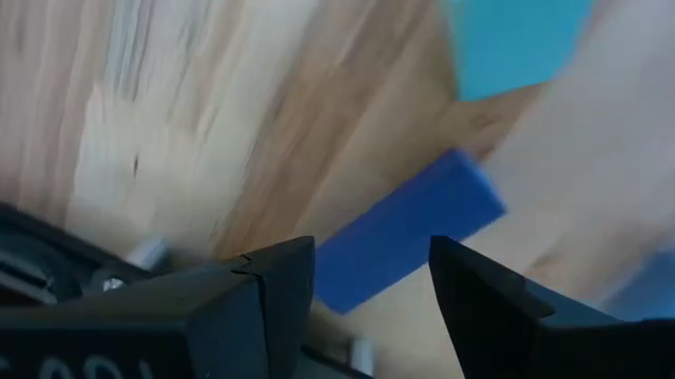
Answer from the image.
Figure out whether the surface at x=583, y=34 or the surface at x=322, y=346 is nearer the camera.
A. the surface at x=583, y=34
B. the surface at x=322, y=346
A
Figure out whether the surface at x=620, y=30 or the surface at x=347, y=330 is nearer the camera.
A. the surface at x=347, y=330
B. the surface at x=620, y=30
B
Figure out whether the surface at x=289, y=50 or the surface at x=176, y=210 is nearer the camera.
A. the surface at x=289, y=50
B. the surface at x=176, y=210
A
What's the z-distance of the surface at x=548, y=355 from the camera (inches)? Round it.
2 inches
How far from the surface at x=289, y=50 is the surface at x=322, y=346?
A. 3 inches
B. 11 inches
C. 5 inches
C
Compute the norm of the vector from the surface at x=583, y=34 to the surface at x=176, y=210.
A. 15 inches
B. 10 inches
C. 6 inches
C
